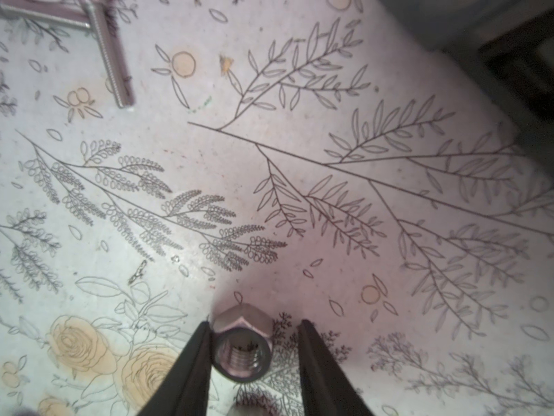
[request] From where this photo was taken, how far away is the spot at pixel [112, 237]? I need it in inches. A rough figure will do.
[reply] 4 in
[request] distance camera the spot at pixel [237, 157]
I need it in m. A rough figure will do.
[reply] 0.09 m
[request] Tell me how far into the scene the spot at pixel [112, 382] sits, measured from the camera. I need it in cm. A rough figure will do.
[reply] 10 cm
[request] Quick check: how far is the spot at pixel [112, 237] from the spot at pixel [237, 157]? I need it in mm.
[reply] 62 mm
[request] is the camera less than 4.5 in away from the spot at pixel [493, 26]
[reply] Yes
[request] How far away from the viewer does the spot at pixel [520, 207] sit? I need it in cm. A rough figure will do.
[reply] 9 cm
